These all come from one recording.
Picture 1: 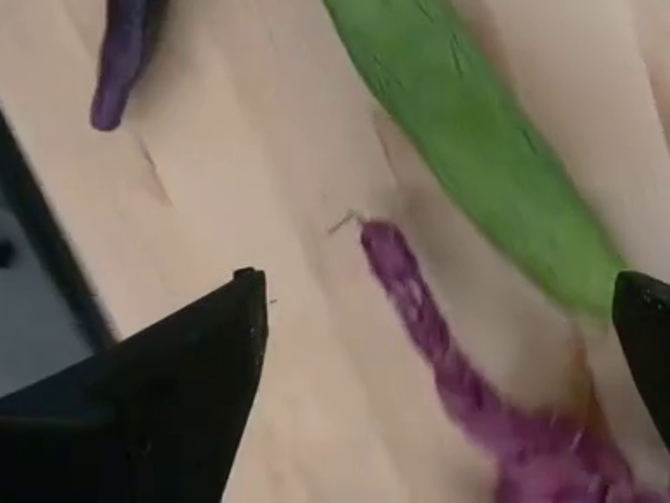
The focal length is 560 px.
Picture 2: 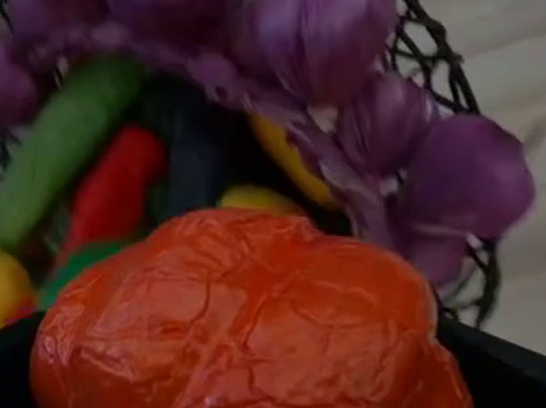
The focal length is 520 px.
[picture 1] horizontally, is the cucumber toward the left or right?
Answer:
Right.
